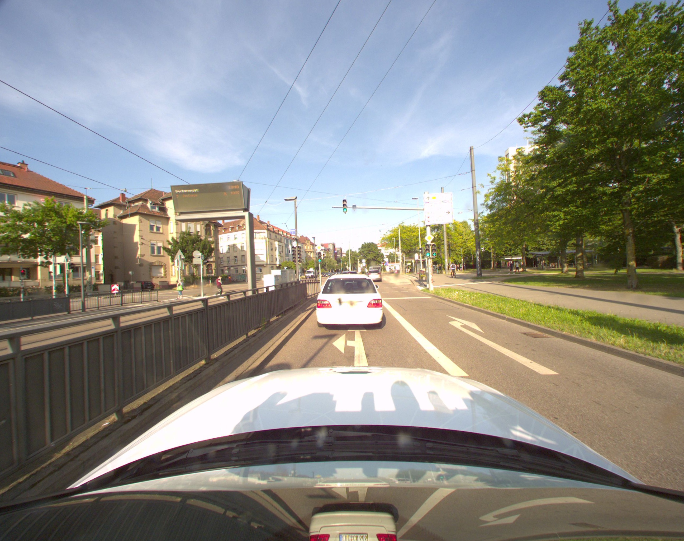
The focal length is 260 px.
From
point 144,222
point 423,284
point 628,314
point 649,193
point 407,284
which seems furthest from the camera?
point 144,222

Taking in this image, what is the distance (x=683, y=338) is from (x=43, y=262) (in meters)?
49.3

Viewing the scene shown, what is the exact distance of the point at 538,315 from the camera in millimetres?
7138

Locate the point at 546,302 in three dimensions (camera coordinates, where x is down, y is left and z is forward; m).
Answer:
(1.02, -6.18, 7.90)

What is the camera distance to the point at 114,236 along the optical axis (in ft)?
139

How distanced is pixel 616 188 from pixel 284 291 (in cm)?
1526

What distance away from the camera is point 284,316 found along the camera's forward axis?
25.4 feet

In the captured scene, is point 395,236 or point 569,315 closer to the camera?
point 569,315

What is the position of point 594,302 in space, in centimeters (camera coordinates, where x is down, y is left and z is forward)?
(107, -793, 819)

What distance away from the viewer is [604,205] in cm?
1120

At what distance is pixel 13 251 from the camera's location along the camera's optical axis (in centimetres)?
2580

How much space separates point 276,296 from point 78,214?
103 ft

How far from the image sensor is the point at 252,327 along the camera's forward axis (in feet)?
18.0

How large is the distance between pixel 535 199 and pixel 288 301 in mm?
13213

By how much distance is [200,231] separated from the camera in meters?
48.7

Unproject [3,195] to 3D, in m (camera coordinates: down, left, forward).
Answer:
(-8.72, 41.29, 30.77)

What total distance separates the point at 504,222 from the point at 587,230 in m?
9.74

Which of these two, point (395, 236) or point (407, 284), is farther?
point (395, 236)

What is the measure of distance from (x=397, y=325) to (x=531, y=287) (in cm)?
1083

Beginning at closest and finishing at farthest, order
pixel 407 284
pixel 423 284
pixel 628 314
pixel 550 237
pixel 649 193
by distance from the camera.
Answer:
pixel 628 314
pixel 649 193
pixel 550 237
pixel 423 284
pixel 407 284

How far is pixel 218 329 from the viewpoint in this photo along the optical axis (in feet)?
13.6

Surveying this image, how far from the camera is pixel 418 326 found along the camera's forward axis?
276 inches

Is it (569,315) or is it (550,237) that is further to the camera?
(550,237)
